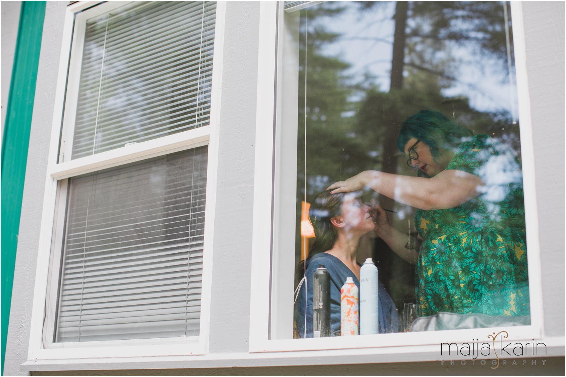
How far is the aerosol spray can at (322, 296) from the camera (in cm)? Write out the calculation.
Edges: (321, 264), (321, 336)
True size ≈ 26.9 cm
Size in pixels = 336 − 264 = 72 px
Focal length ≈ 530 px
Depth = focal length × true size ÷ size in pixels = 530 × 26.9 ÷ 72 = 198.0 cm
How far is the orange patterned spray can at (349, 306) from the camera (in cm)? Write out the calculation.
Edges: (349, 277), (349, 335)
True size ≈ 20.7 cm
Size in pixels = 335 − 277 = 58 px
Depth = focal length × true size ÷ size in pixels = 530 × 20.7 ÷ 58 = 189.2 cm
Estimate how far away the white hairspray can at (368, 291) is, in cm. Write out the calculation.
Edges: (369, 257), (368, 334)
True size ≈ 27.4 cm
Size in pixels = √((369 − 368)² + (334 − 257)²) = 77 px
Depth = focal length × true size ÷ size in pixels = 530 × 27.4 ÷ 77 = 188.6 cm
